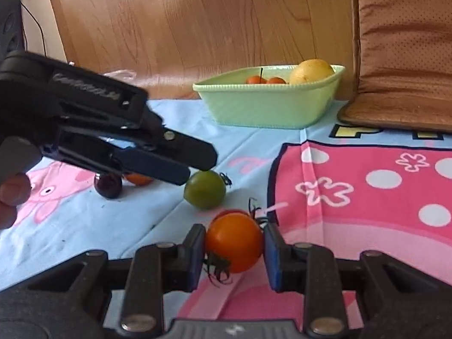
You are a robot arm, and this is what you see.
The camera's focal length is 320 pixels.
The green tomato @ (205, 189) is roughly 30 millimetres across.
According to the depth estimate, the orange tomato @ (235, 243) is 130 millimetres from the camera.
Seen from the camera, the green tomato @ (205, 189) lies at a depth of 224 millimetres.
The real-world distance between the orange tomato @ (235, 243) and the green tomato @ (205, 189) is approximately 97 millimetres.
